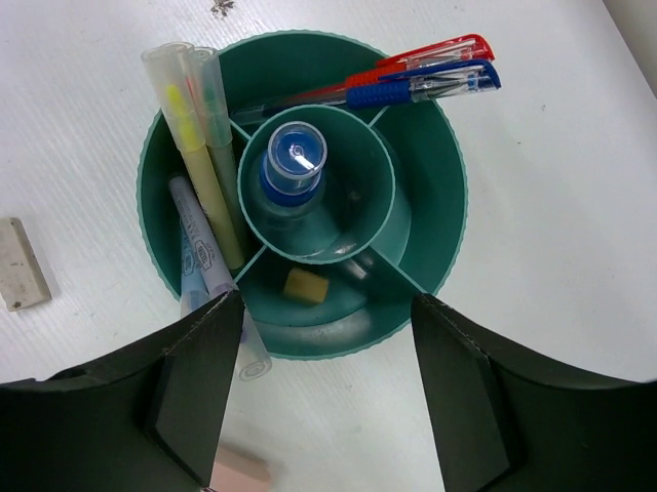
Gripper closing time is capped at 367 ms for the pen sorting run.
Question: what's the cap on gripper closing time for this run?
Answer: 367 ms

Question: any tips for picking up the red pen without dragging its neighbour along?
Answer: Close the jaws on the red pen alone and lift slowly, since the blue pen lies right against it.

Question: Guess how far the pink block @ 241,473 is from the lens. (in cm) Just the number.
Answer: 24.3

Question: Distance of the pale pen @ 205,257 from camera < 30 cm? Reply YES or NO.
Answer: YES

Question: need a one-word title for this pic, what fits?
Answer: Stationery

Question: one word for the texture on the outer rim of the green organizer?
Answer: Scalloped

Question: Please tell me the depth of the blue cap @ 294,163 as seen from the camera. (in cm) Just the number.
Answer: 13.8

